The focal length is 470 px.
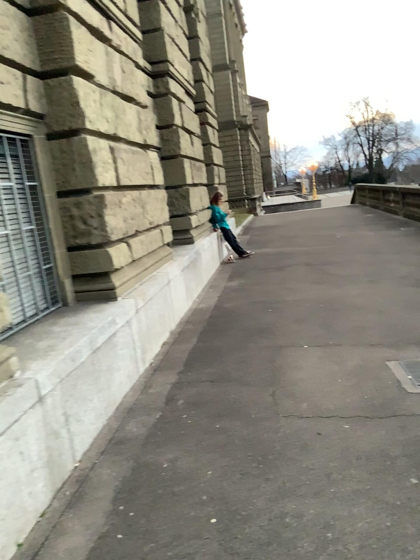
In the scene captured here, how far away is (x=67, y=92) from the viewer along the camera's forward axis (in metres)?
4.03

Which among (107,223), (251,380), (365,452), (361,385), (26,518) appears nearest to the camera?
(26,518)

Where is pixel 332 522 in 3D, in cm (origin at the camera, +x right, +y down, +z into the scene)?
(61, 123, 231)

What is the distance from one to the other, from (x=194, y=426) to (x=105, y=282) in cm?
174

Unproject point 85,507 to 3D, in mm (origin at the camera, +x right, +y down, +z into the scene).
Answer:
(-681, 1287, 2566)

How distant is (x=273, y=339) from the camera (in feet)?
16.1

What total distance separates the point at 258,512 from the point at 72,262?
9.00 ft

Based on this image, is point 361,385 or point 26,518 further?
point 361,385

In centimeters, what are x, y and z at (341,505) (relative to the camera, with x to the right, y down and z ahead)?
(69, 120, 242)

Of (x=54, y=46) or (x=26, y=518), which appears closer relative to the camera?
(x=26, y=518)

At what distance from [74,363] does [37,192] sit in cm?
174

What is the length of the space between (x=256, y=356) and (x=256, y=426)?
1274 millimetres

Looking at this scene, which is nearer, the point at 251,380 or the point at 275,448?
the point at 275,448

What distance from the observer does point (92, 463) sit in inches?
117

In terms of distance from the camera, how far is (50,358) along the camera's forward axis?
9.53ft

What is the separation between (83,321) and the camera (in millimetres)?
3738

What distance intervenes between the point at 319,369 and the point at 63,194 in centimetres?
275

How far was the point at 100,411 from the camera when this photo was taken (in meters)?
3.53

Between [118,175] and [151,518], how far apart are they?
3.38m

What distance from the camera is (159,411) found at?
3.60 metres

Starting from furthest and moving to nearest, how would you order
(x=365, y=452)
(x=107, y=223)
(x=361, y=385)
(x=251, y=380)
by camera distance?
(x=107, y=223), (x=251, y=380), (x=361, y=385), (x=365, y=452)

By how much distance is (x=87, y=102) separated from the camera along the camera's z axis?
167 inches

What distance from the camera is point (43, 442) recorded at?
268cm
